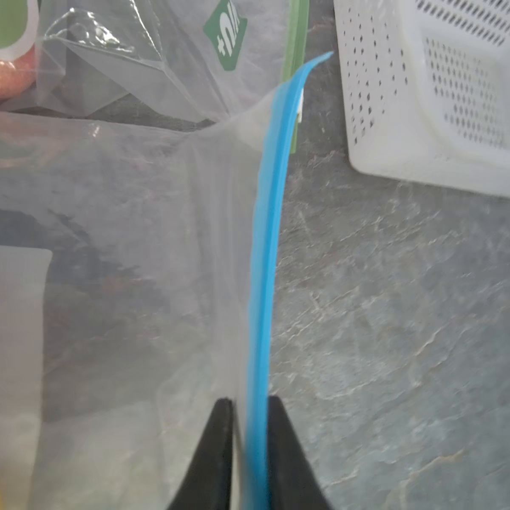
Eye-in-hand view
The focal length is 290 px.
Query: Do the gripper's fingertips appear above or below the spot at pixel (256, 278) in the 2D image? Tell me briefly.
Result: In the 2D image, the gripper's fingertips are below the spot at pixel (256, 278).
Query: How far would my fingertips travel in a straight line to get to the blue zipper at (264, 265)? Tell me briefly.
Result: The blue zipper at (264, 265) sits 0.052 meters from the gripper's fingertips.
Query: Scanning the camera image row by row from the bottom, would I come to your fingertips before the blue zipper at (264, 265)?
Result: Yes.
